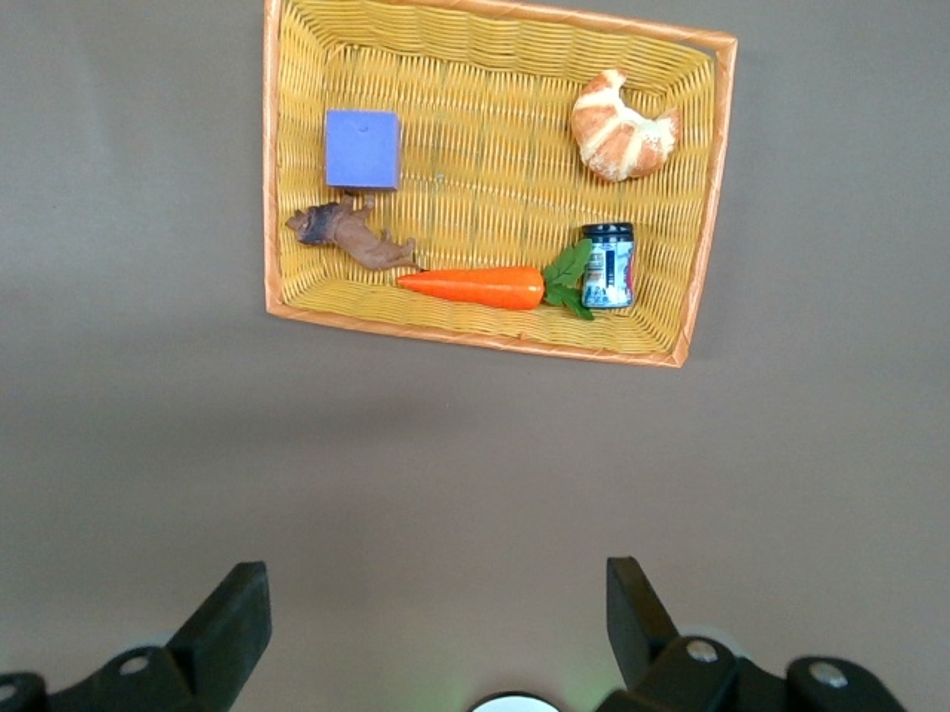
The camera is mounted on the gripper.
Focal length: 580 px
tool tip to the carrot at pixel (506,288), distance please
A rough figure will do. Say it as you would aloud.
Answer:
forty-one centimetres
Determine the left-right offset of the croissant from the fingertips. A rough figure will do. Say it as you would aloud.
Answer:
right by fifteen centimetres
Check the wrist cam and decide if the hand goes up or down to aim at the croissant.
Answer:
up
does the gripper need to shift right to line up with the small blue can
Answer:
yep
How far left/right must the TCP travel to sit in line with the purple block? A rough figure will do. Say it as you would aloud.
Answer:
left by nine centimetres
What's the along-axis gap between the gripper tips and the purple block? A rough figure will do. Say it as you would aloud.
Answer:
thirty-six centimetres
how much further does the gripper need to advance to be level with the croissant
A rough figure will do. Say it as you would aloud.
Answer:
thirty-seven centimetres
